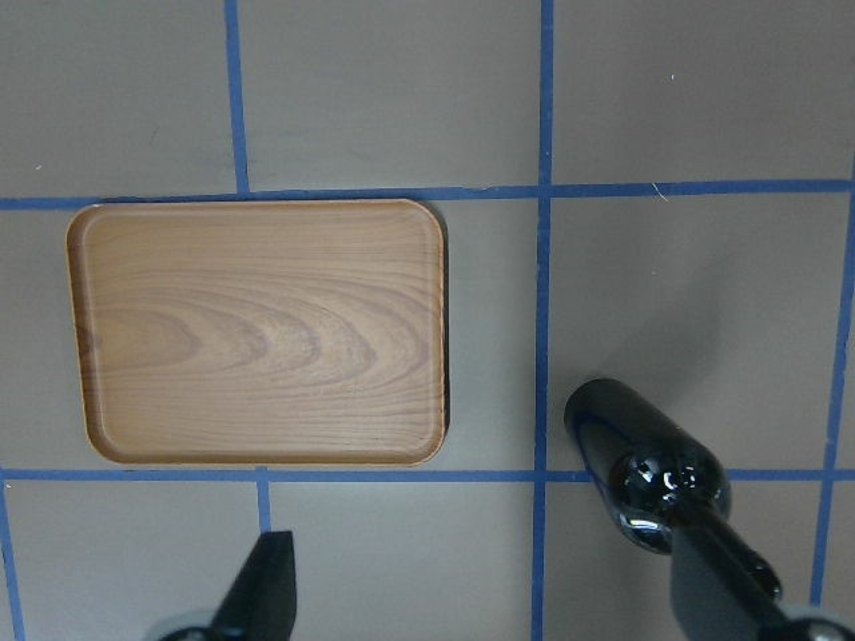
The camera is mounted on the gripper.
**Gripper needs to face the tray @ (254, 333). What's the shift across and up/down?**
16.4 cm left and 0.8 cm up

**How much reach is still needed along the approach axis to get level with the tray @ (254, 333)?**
36.2 cm

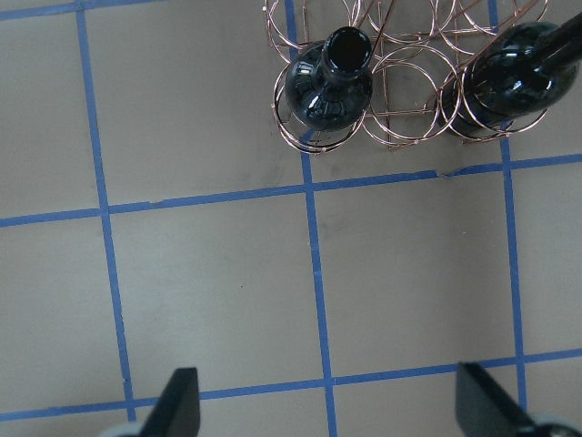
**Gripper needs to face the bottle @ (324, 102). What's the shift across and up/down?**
1.1 cm right and 12.7 cm up

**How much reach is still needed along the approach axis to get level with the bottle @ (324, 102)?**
17.3 cm

